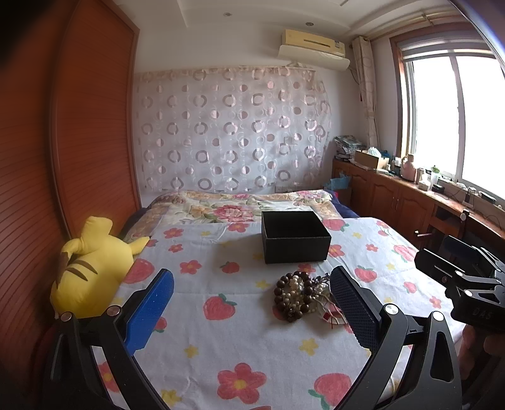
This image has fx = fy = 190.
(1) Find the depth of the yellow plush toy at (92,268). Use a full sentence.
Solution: The distance between the lens and the yellow plush toy at (92,268) is 0.43 m.
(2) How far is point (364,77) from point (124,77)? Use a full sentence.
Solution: In the real scene, point (364,77) and point (124,77) are separated by 2.35 m, point to point.
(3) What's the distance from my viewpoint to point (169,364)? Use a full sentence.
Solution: The camera sees point (169,364) at a depth of 0.17 m.
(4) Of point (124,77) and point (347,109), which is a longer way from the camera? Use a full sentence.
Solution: Between point (124,77) and point (347,109), the one lying at greater depth is point (347,109).
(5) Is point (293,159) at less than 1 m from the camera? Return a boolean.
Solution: false
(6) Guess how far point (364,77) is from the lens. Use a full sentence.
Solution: Relative to the camera, point (364,77) sits at a depth of 1.54 m.
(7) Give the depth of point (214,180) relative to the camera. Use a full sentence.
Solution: In this image, the depth of point (214,180) is roughly 2.17 m.
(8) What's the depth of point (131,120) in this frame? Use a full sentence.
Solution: The distance between the lens and point (131,120) is 1.01 m.
